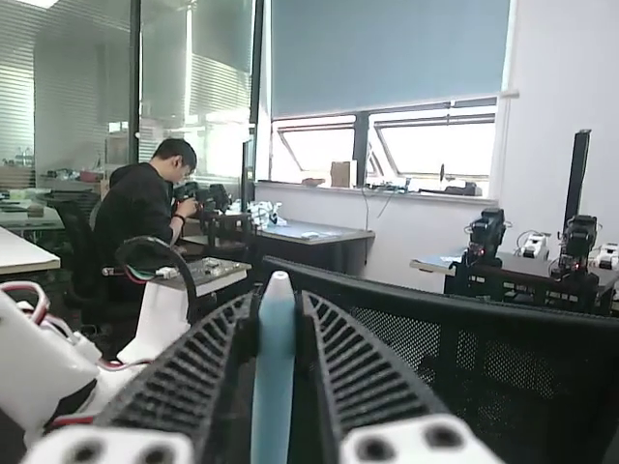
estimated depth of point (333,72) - 2.94 m.
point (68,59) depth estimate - 2.70 m.
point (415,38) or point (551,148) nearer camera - Point (551,148).
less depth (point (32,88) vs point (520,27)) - Point (520,27).
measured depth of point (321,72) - 3.02 m.
